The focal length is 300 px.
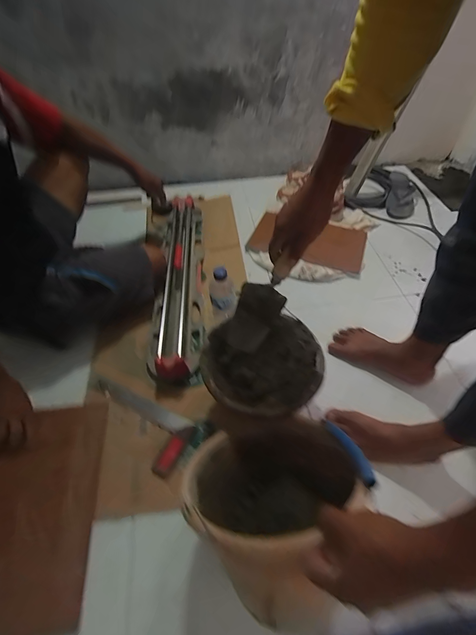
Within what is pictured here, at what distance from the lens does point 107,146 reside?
3.515ft

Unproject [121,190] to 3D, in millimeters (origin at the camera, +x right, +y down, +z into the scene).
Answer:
(-502, -546, 1301)

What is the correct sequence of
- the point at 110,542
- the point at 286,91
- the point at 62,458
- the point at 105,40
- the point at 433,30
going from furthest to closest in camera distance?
1. the point at 286,91
2. the point at 105,40
3. the point at 62,458
4. the point at 110,542
5. the point at 433,30

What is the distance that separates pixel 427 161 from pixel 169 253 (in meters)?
1.362

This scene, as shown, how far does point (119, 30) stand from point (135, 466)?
1.357m

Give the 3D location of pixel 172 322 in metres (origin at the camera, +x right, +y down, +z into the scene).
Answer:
(-0.185, 0.014, 0.850)

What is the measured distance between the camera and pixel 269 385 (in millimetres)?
675

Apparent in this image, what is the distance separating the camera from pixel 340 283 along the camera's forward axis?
99.7 centimetres

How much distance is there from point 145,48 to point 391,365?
4.405ft

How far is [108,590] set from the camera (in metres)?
0.518

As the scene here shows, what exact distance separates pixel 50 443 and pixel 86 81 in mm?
1166

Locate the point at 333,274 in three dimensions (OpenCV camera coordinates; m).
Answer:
(0.316, -0.140, 0.995)

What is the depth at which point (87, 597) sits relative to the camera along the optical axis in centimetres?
51.6

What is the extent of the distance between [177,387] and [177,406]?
54 millimetres

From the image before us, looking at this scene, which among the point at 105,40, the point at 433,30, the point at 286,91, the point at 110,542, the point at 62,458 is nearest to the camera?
the point at 433,30

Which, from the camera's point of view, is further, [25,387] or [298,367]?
[25,387]

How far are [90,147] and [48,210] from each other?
0.849 ft

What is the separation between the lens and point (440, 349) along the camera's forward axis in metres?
0.685

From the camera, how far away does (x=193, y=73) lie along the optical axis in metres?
1.182

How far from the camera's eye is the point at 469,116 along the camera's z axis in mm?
1352

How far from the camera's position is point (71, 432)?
66.6 cm

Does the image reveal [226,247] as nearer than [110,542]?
No

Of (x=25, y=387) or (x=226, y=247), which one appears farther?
(x=226, y=247)
